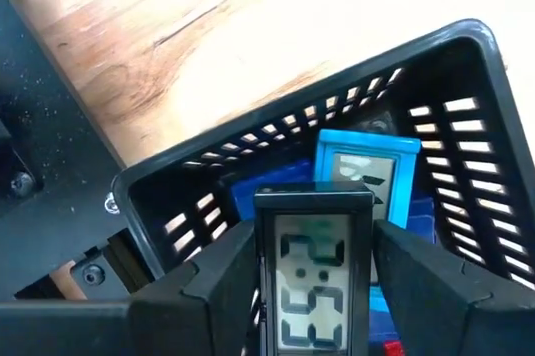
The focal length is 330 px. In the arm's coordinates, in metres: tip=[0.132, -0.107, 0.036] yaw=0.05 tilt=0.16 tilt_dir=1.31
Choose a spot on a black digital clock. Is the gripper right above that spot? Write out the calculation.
Black digital clock: pixel (313, 266)
Where the gripper would land: (313, 235)
Error right in the picture ≈ -0.001 m
Error up in the picture ≈ -0.004 m
Picture right, in the arm's axes = (cos(yaw), sin(yaw)) = (cos(0.05), sin(0.05)) = (0.999, 0.050)
Picture up, in the arm's axes = (-sin(yaw), cos(yaw)) = (-0.050, 0.999)
Move = error right × picture right + error up × picture up = -0.001 × (0.999, 0.050) + (-0.004) × (-0.050, 0.999) = (-0.001, -0.004) m
New position = tip + move = (0.132, -0.107) + (-0.001, -0.004) = (0.131, -0.111) m
Length of the move = √((-0.001)² + (-0.004)²) = 0.004 m
Lined up (within 0.02 m)? 0.004 < 0.02, so yes
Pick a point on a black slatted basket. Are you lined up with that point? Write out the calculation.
Black slatted basket: pixel (461, 126)
Where the gripper would land: (313, 235)
Error right in the picture ≈ 0.047 m
Error up in the picture ≈ 0.036 m
Picture right, in the arm's axes = (cos(yaw), sin(yaw)) = (cos(0.05), sin(0.05)) = (0.999, 0.050)
Picture up, in the arm's axes = (-sin(yaw), cos(yaw)) = (-0.050, 0.999)
Move = error right × picture right + error up × picture up = 0.047 × (0.999, 0.050) + 0.036 × (-0.050, 0.999) = (0.045, 0.038) m
New position = tip + move = (0.132, -0.107) + (0.045, 0.038) = (0.177, -0.069) m
Length of the move = √(0.045² + 0.038²) = 0.059 m
Lined up (within 0.02 m)? 0.059 ≥ 0.02, so no
